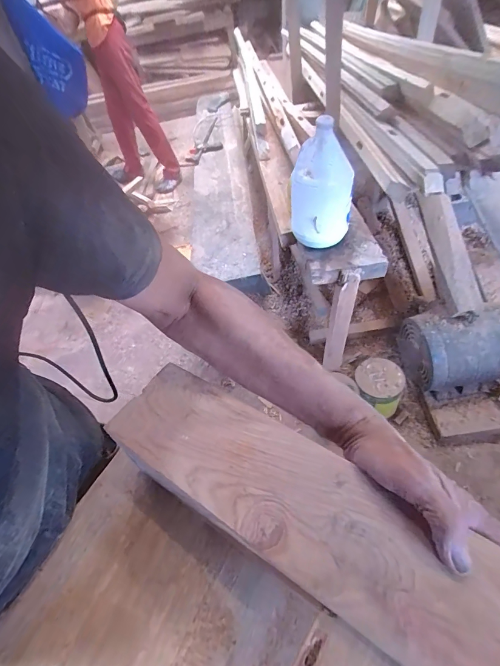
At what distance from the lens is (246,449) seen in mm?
321

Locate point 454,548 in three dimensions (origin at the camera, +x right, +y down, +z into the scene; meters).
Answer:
(0.140, 0.147, 0.235)

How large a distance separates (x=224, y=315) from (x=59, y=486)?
0.251 metres

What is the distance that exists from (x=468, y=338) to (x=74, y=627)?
1134mm

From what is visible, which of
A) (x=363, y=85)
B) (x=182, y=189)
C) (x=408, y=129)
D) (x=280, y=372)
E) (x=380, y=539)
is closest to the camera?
(x=380, y=539)

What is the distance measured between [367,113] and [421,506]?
51.42 inches

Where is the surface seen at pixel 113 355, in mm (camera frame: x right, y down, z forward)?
(-645, 104, 1625)

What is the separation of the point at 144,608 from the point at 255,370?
254 millimetres

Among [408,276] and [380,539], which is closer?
[380,539]

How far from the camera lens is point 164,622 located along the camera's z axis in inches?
12.80

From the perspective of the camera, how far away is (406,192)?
2.930 feet

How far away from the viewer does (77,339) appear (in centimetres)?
181.0

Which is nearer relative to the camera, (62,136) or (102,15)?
(62,136)

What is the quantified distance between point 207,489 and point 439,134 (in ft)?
3.430

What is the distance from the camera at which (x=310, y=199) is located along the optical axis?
34.18 inches

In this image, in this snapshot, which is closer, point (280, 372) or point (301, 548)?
point (301, 548)

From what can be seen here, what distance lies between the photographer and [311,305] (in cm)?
158.3

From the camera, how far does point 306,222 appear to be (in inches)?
35.58

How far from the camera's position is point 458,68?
3.059ft

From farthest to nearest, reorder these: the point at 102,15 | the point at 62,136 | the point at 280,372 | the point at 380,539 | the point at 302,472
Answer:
the point at 102,15
the point at 280,372
the point at 302,472
the point at 380,539
the point at 62,136

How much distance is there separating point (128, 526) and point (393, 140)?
1.142m

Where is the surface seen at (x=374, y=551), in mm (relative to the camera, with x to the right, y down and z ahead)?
(92, 162, 255)

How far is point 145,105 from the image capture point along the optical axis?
2168 mm
